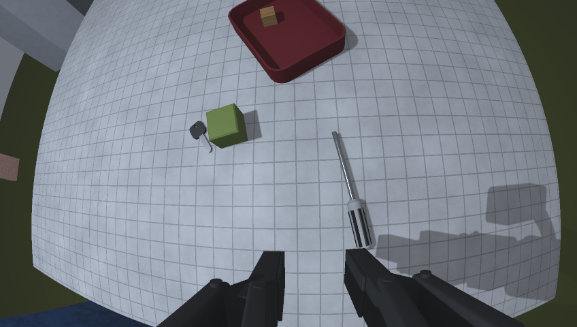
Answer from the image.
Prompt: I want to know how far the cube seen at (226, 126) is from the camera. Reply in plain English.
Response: 23.9 cm from the camera.

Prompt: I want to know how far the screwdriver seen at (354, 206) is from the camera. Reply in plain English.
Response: 22.3 cm from the camera.

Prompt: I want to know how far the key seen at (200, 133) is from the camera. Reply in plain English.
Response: 27.7 cm from the camera.

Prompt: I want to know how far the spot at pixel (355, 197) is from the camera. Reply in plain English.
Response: 23.8 cm from the camera.

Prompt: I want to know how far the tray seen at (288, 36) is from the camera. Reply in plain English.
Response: 28.7 cm from the camera.

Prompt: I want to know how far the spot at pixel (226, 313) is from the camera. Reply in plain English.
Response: 7.1 cm from the camera.

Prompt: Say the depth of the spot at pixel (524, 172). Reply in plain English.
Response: About 20.6 cm.

